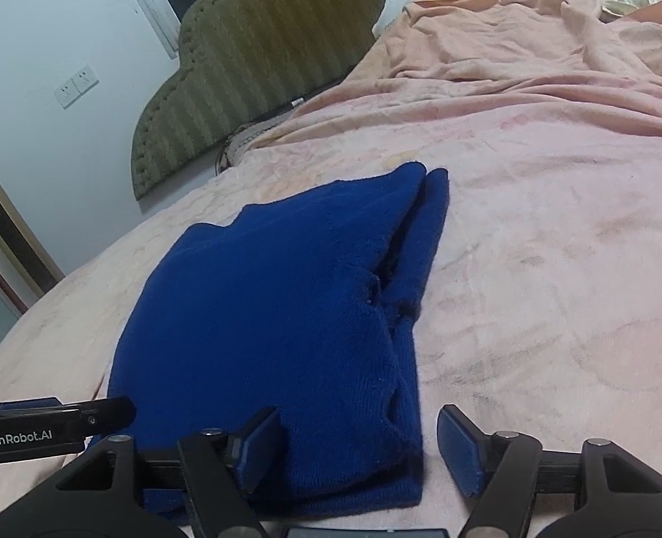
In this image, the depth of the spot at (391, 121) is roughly 46.4 centimeters.
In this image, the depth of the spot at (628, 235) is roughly 16.7 centimeters.
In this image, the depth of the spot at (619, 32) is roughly 32.5 centimeters.
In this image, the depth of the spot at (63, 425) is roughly 16.2 centimeters.
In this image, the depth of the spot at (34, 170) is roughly 130.6 centimeters.
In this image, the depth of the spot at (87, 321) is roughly 47.4 centimeters.
